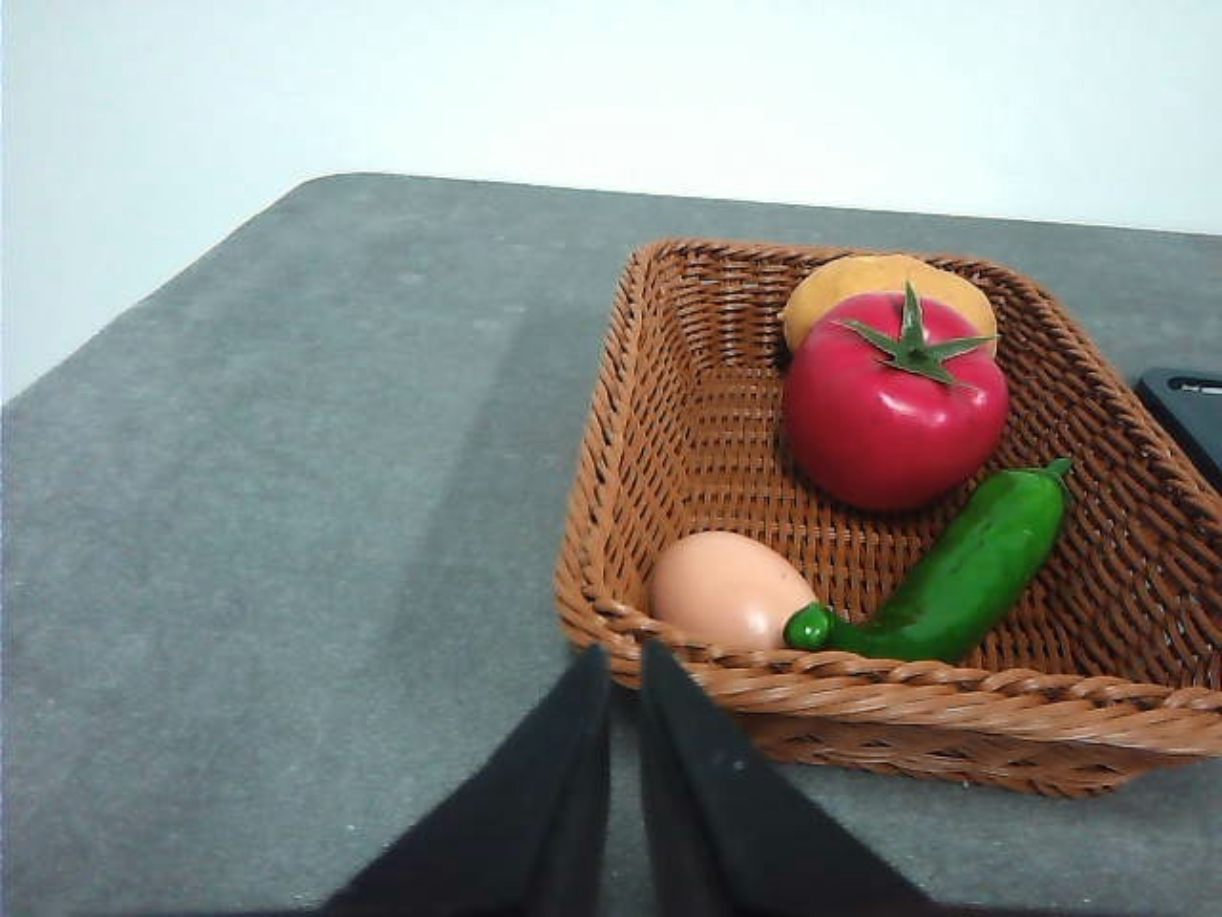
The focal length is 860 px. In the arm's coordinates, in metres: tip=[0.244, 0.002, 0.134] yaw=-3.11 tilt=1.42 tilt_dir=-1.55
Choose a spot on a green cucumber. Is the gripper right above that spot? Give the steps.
Green cucumber: at (963, 570)
Where the gripper would land: below the image
Gap right in the image ≈ 0.107 m
Gap up in the image ≈ 0.128 m
Image right, in the arm's axes = (cos(yaw), sin(yaw)) = (cos(-3.11), sin(-3.11)) = (-1.000, -0.032)
Image up, in the arm's axes = (-sin(yaw), cos(yaw)) = (0.032, -1.000)
Move = gap right · image right + gap up · image up = 0.107 · (-1.000, -0.032) + 0.128 · (0.032, -1.000) = (-0.103, -0.131) m
New position = tip + move = (0.244, 0.002) + (-0.103, -0.131) = (0.141, -0.129) m
Length of the move = √((-0.103)² + (-0.131)²) = 0.167 m
Lined up (within 0.02 m)? 0.167 ≥ 0.02, so no
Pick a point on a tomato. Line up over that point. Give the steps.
Tomato: at (894, 400)
Where the gripper would land: below the image
Gap right in the image ≈ 0.093 m
Gap up in the image ≈ 0.175 m
Image right, in the arm's axes = (cos(yaw), sin(yaw)) = (cos(-3.11), sin(-3.11)) = (-1.000, -0.032)
Image up, in the arm's axes = (-sin(yaw), cos(yaw)) = (0.032, -1.000)
Move = gap right · image right + gap up · image up = 0.093 · (-1.000, -0.032) + 0.175 · (0.032, -1.000) = (-0.087, -0.178) m
New position = tip + move = (0.244, 0.002) + (-0.087, -0.178) = (0.157, -0.176) m
Length of the move = √((-0.087)² + (-0.178)²) = 0.198 m
Lined up already (within 0.02 m)? 0.198 ≥ 0.02, so no
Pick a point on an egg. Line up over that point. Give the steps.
Egg: at (730, 589)
Where the gripper would land: below the image
Gap right in the image ≈ 0.031 m
Gap up in the image ≈ 0.103 m
Image right, in the arm's axes = (cos(yaw), sin(yaw)) = (cos(-3.11), sin(-3.11)) = (-1.000, -0.032)
Image up, in the arm's axes = (-sin(yaw), cos(yaw)) = (0.032, -1.000)
Move = gap right · image right + gap up · image up = 0.031 · (-1.000, -0.032) + 0.103 · (0.032, -1.000) = (-0.028, -0.104) m
New position = tip + move = (0.244, 0.002) + (-0.028, -0.104) = (0.216, -0.102) m
Length of the move = √((-0.028)² + (-0.104)²) = 0.108 m
Lined up already (within 0.02 m)? 0.108 ≥ 0.02, so no
